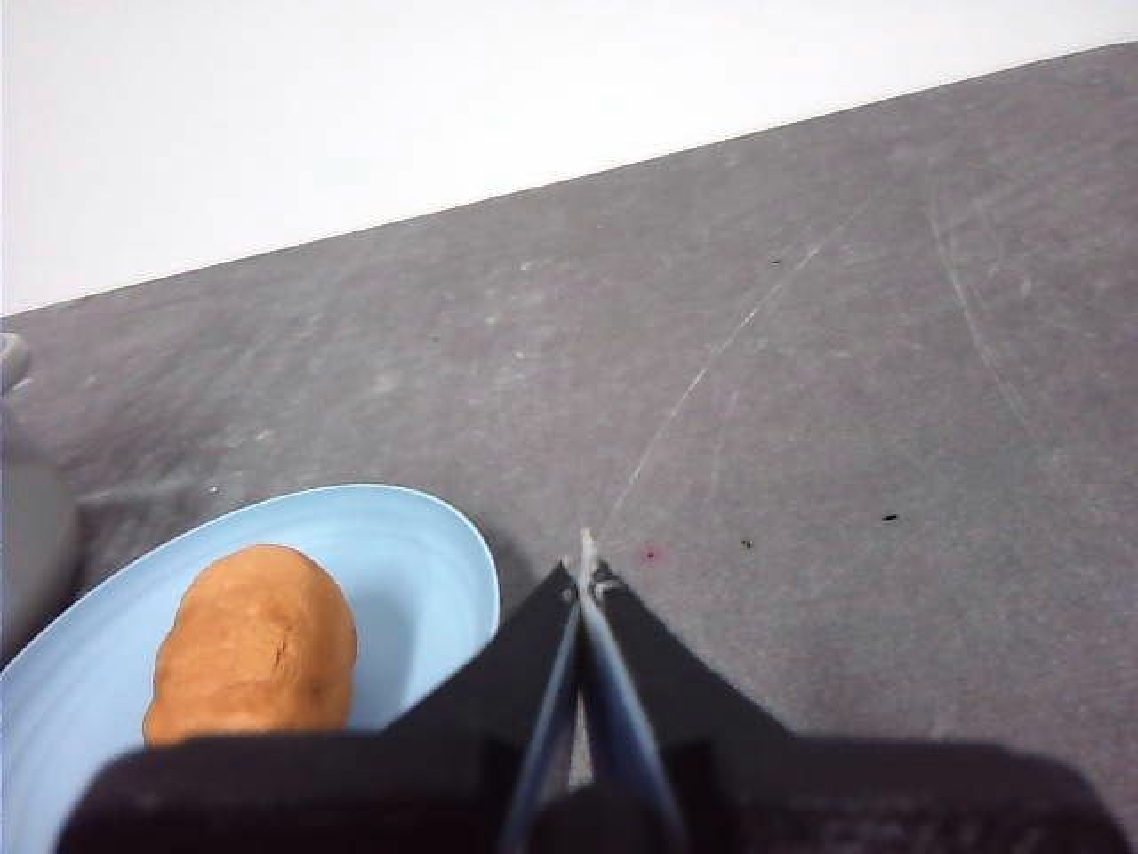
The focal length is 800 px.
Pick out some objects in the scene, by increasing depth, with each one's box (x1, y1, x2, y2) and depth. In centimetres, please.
1. orange bread roll: [144, 544, 357, 745]; 24.1 cm
2. light blue plate: [0, 484, 500, 854]; 32.4 cm
3. gray metal pot: [0, 333, 78, 664]; 34.5 cm

